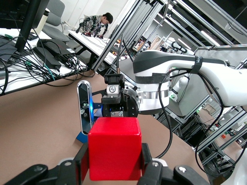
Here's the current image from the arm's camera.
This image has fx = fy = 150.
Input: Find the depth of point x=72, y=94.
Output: About 842 millimeters
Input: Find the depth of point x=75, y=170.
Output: About 110 millimeters
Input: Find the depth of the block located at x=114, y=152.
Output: About 141 millimeters
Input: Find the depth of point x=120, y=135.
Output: About 140 millimeters
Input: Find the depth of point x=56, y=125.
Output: About 606 millimeters
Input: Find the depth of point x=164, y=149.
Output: About 1013 millimeters
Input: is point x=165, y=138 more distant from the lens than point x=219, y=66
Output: Yes
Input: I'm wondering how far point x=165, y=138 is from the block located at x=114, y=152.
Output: About 1109 millimeters
